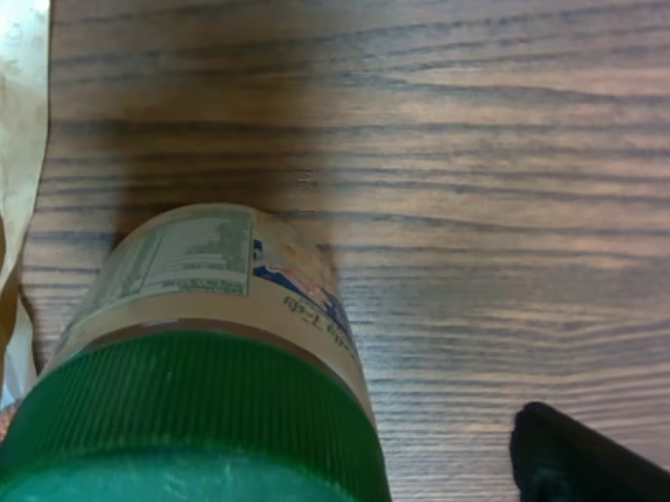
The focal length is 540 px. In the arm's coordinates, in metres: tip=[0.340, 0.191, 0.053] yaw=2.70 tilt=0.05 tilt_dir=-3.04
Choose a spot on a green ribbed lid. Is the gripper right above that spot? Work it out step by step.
Green ribbed lid: at (188, 430)
Going straight down, the gripper lands at: (257, 273)
Error right in the picture ≈ -0.010 m
Error up in the picture ≈ 0.021 m, after correcting for the viewing angle (in raw pixels, the point is below the landing spot)
Picture right, in the arm's axes = (cos(yaw), sin(yaw)) = (cos(2.70), sin(2.70)) = (-0.904, 0.427)
Picture up, in the arm's axes = (-sin(yaw), cos(yaw)) = (-0.427, -0.904)
Move = error right * picture right + error up * picture up = -0.010 * (-0.904, 0.427) + 0.021 * (-0.427, -0.904) = (0.000, -0.023) m
Target = tip + move = (0.340, 0.191) + (0.000, -0.023) = (0.340, 0.168) m
Distance to move = sqrt(0.000^2 + (-0.023)^2) = 0.023 m
Lined up (within 0.02 m)? 0.023 >= 0.02, so no
